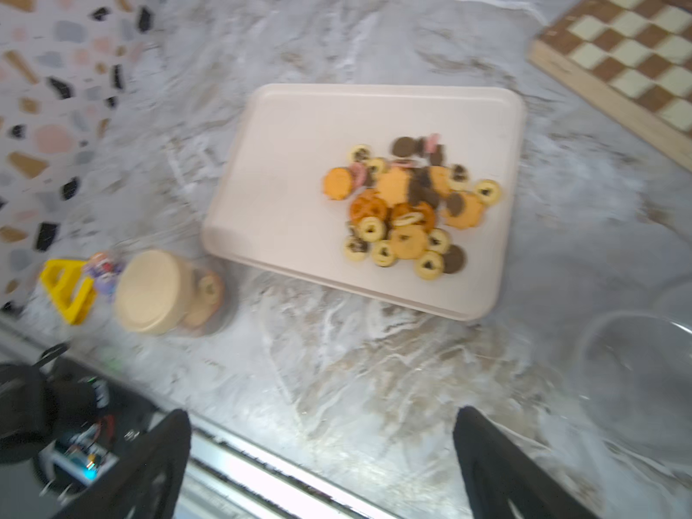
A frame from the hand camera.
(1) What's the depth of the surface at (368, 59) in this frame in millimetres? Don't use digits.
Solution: Four hundred thirty-four millimetres
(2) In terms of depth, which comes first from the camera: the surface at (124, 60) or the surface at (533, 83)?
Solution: The surface at (533, 83)
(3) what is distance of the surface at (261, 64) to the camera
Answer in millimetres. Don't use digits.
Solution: Four hundred eighty millimetres
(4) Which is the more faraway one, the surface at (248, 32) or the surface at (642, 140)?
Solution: The surface at (248, 32)
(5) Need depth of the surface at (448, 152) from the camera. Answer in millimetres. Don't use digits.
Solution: Three hundred sixty-six millimetres
